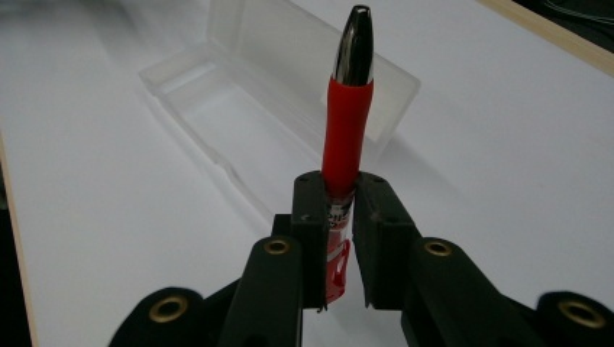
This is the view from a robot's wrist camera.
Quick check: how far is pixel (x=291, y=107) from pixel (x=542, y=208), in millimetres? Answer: Around 213 millimetres.
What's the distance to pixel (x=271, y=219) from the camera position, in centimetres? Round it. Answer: Depth: 22 centimetres.
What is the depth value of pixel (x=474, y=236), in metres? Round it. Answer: Approximately 0.22 metres.
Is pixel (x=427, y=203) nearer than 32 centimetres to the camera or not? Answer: Yes
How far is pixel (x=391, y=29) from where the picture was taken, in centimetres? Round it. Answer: Looks like 35 centimetres.
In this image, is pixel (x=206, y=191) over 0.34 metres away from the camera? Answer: No
